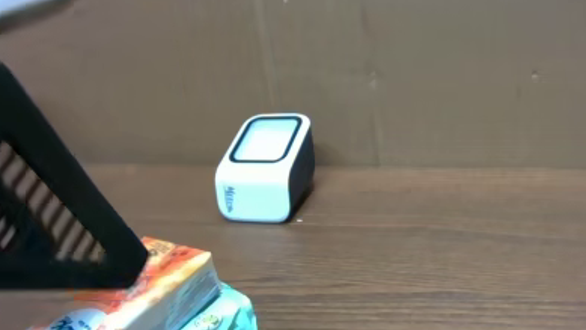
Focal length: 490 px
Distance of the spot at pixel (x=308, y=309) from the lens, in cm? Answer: 39.7
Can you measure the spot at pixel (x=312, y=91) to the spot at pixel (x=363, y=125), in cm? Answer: 8.0
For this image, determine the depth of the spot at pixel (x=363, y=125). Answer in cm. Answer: 63.4
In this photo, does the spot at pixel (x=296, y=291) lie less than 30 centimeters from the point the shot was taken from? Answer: no
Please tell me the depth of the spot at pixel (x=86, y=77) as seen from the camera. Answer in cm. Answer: 78.7
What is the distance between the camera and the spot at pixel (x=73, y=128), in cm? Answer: 84.2
